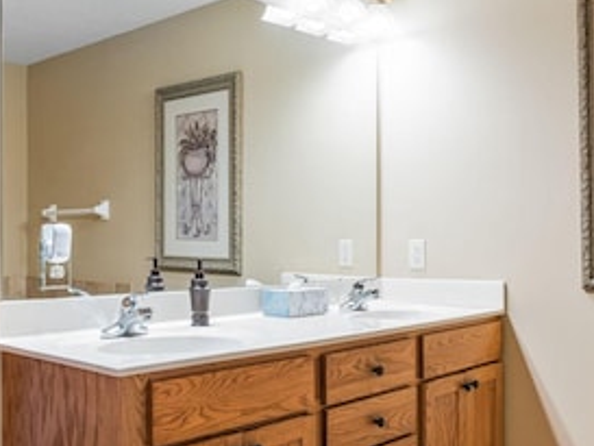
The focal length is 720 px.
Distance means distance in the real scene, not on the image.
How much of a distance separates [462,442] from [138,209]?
4.47 feet

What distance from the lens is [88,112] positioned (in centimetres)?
219

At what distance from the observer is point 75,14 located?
2119 millimetres

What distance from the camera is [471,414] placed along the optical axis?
259 centimetres

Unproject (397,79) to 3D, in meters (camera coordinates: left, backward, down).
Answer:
(-0.41, -3.11, -0.60)

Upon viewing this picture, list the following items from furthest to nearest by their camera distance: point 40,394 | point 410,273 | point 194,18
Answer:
point 410,273, point 194,18, point 40,394

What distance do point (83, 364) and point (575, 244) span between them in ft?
6.01

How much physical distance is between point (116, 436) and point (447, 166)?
1.90 metres

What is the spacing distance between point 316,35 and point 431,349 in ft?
4.42

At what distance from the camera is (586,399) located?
2620 millimetres

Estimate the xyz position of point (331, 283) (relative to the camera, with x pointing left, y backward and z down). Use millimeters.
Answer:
(-133, -2966, 251)

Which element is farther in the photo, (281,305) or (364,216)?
(364,216)

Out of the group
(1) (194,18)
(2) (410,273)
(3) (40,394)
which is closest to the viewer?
(3) (40,394)

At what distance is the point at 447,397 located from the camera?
8.03 ft

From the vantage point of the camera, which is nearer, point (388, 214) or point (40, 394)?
point (40, 394)

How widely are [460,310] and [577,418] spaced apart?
21.4 inches

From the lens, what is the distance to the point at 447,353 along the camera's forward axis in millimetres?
2465

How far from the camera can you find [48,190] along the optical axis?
6.56 ft

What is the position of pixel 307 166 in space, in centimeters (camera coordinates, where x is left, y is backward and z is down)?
(-3, -290, -22)

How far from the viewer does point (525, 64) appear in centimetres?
277

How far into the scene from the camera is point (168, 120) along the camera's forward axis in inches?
96.1

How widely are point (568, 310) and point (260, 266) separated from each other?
3.62ft
